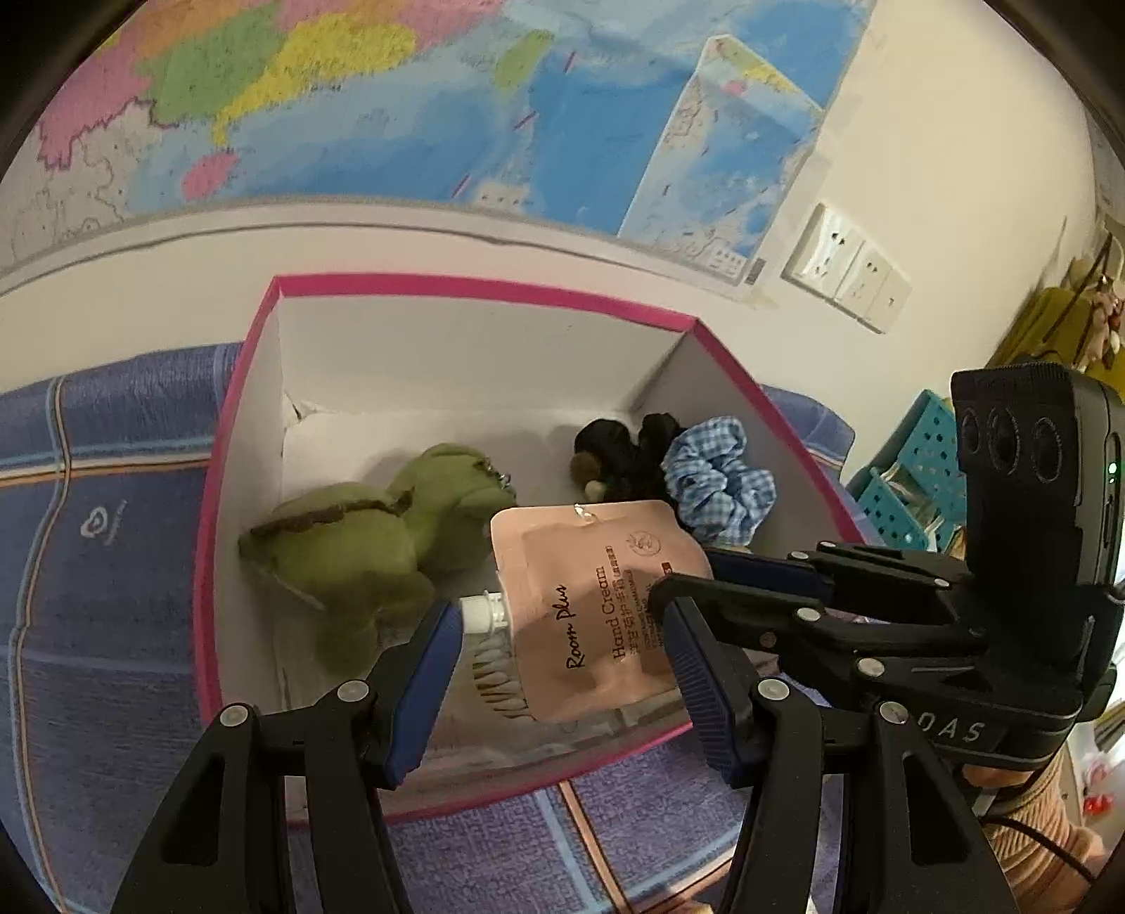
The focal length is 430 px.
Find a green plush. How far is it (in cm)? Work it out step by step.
Pixel: (451, 484)
Endpoints: (433, 446), (479, 562)
Size in the image = √((479 − 433)² + (562 − 446)²) = 125 px
True size ≈ 5.8 cm
Distance = focal length × true size / size in the image = 430 × 5.8 / 125 = 20.0 cm
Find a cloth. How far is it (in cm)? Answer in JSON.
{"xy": [724, 499], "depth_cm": 23.9}
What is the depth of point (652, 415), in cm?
29.3
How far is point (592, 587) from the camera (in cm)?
13.3
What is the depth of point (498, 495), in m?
0.198
